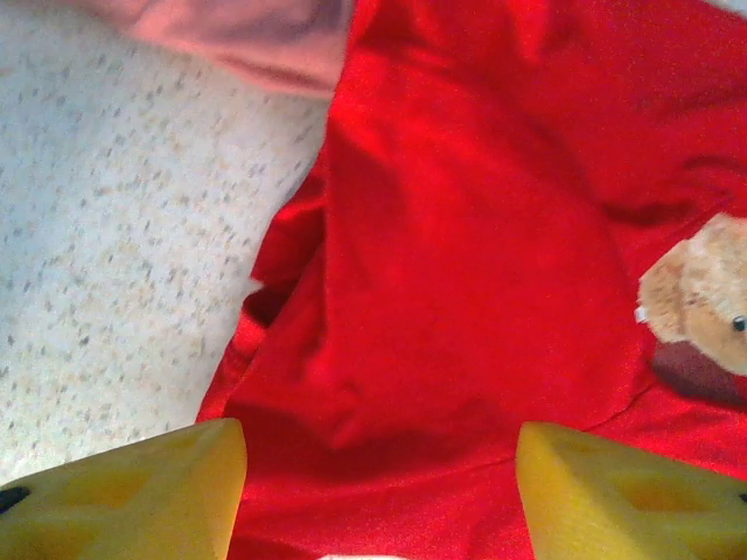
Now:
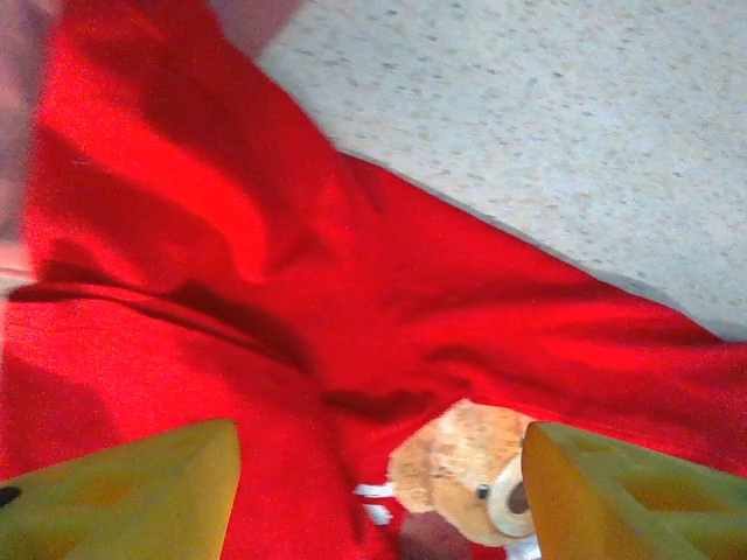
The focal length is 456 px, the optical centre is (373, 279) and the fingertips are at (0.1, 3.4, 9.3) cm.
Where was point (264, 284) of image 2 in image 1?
[539, 68]
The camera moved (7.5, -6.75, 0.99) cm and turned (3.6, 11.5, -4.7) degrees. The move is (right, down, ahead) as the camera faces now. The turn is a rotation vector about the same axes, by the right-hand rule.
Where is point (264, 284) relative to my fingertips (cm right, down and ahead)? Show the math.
Match in image 1: (539, 68)
Lens distortion: small
Corrected for the turn = (539, 68) rotated by (-3.6, -11.5, 4.7) degrees = (453, 121)
Shift in x = 453 - 264 = 189 px
Pixels from centre = 453 - 373 = 80 px
Depth = (focal length * move right - pixels from centre * move ahead) / shift = (456 * 7.5 - 80 * 0.99) / 189 = (3420 - 79.2) / 189 = 3340.8 / 189 = 17.7 cm
Right of the camera = (x - centre x) * depth / focal length = (264 - 373) * 17.7 / 456 = -4.2 cm
Down from the camera = (y - centre y) * depth / focal length = (284 - 279) * 17.7 / 456 = 0.2 cm
Offset = (right, down, depth) - fingertips = (-4.2, 0.2, 17.7) - (0.1, 3.4, 9.3) = (-4.3, -3.2, 8.4) cm
Is that point where the fingertips would close? no
